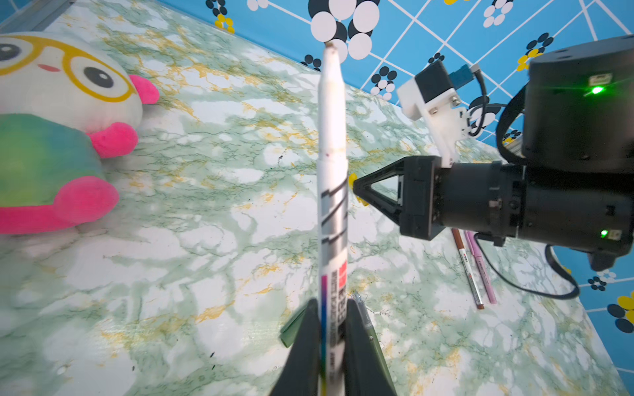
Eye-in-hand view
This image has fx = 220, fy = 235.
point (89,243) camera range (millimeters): 214
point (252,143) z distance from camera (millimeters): 346
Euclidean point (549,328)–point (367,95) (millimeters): 612
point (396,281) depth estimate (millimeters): 345
